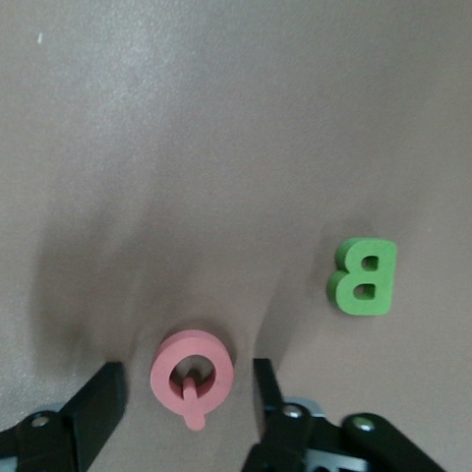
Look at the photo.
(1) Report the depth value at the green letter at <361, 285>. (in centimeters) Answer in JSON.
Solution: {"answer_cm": 15.9}
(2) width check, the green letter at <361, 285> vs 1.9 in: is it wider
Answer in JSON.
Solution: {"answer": false}
